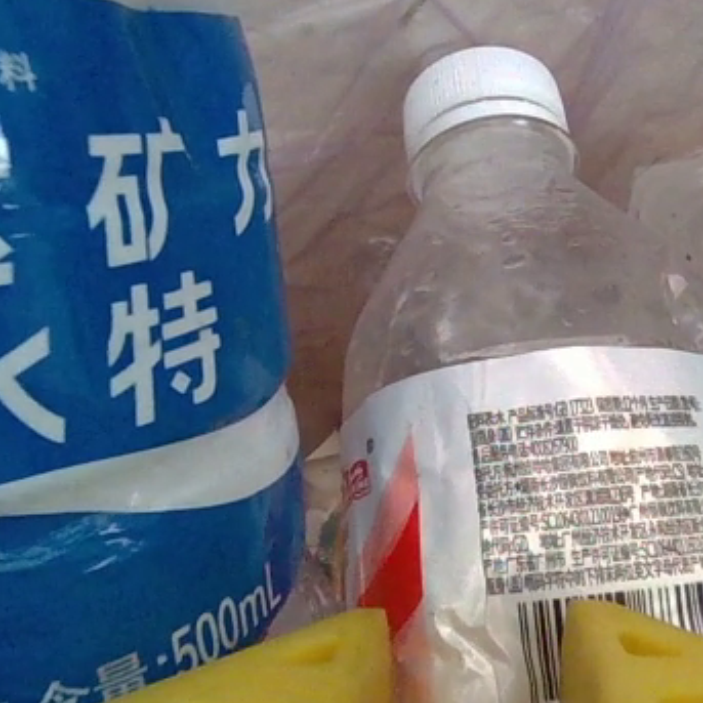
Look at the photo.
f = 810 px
Where in the image can you see a red-labelled bottle?
Answer: 585,494
